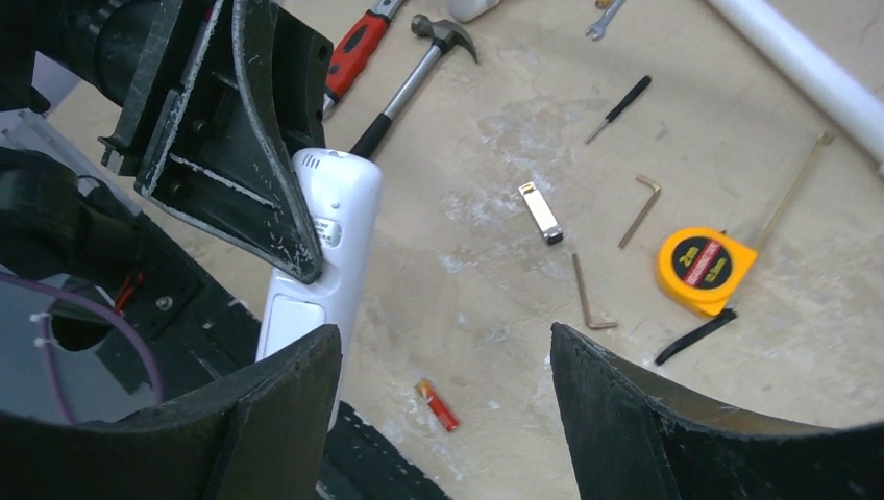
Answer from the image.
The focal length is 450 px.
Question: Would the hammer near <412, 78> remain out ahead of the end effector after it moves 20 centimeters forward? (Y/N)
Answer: Y

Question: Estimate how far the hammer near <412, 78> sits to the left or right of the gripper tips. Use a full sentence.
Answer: Seen from the wrist camera, the hammer near <412, 78> is offset from the fingertips by 3.4 centimeters left.

